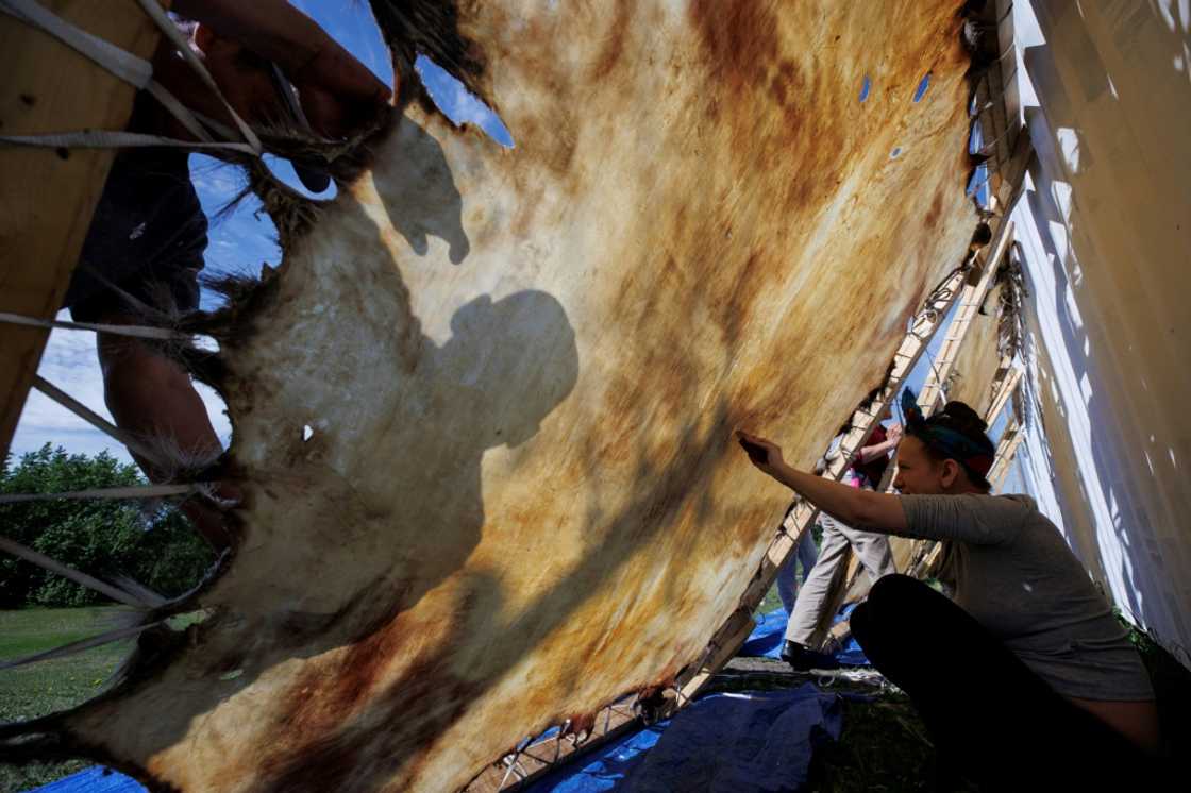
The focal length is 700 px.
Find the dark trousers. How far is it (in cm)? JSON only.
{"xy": [990, 699], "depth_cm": 137.5}
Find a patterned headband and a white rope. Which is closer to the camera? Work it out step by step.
Patterned headband: at (946, 438), depth ~ 152.2 cm
White rope: at (97, 420), depth ~ 81.6 cm
Depths: 81.6 < 152.2
Closer: white rope
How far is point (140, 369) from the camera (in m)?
0.98
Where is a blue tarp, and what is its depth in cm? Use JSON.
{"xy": [776, 633], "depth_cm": 360.1}
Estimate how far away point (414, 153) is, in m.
0.89
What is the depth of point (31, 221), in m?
0.72
